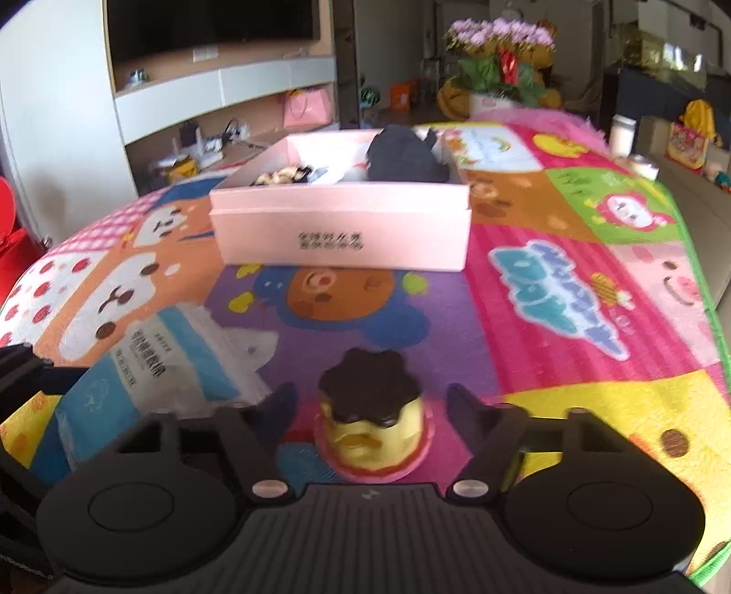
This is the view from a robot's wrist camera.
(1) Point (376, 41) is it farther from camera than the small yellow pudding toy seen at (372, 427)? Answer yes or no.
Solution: Yes.
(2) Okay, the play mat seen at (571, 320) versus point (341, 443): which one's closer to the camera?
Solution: Point (341, 443).
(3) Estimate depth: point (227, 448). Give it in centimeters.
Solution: 6.6 cm.
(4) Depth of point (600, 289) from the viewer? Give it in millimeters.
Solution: 247 mm.
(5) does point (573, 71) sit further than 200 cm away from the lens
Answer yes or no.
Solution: Yes.
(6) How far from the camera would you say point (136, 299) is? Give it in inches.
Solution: 9.6 in.
